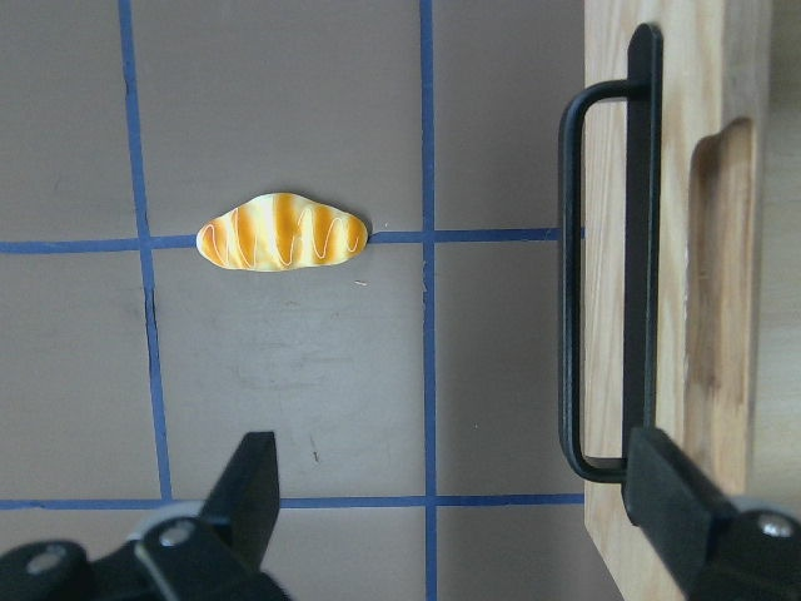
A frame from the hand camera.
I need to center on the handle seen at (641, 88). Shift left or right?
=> Right.
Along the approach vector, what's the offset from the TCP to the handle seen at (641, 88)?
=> 0.092 meters.
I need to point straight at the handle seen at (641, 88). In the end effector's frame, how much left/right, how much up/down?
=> 0.076 meters to the right, then 0.104 meters up.
